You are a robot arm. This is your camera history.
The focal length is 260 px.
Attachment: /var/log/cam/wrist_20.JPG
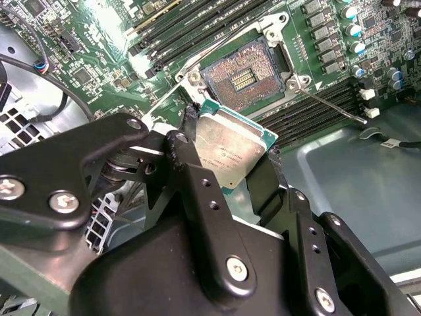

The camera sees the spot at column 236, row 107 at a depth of 240 mm.
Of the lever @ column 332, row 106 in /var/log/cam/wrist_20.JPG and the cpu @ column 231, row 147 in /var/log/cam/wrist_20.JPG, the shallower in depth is the cpu.
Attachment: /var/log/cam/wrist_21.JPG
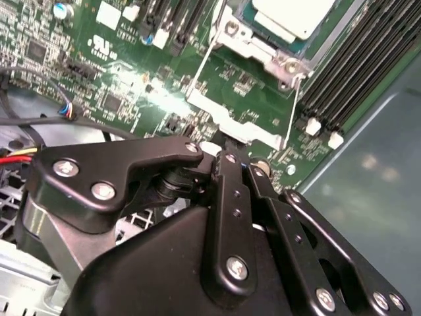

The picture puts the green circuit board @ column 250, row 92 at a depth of 184 mm.
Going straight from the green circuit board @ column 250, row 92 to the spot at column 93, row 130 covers 131 mm.
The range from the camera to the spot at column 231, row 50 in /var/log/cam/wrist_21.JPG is 171 mm.
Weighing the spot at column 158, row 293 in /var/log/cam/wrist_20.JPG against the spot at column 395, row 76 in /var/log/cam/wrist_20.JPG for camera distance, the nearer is the spot at column 158, row 293 in /var/log/cam/wrist_20.JPG.
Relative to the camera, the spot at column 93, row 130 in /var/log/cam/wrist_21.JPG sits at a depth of 215 mm.
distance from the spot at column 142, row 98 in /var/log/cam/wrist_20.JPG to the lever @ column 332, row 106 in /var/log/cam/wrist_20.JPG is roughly 163 mm
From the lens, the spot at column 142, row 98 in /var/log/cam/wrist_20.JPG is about 239 mm away.
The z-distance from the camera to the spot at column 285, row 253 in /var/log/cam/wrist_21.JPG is 81 mm.
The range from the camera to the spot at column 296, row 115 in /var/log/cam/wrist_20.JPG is 245 mm.
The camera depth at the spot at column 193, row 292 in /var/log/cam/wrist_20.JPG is 61 mm.
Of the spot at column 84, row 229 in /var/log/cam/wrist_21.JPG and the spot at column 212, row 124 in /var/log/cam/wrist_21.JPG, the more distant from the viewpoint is the spot at column 212, row 124 in /var/log/cam/wrist_21.JPG.
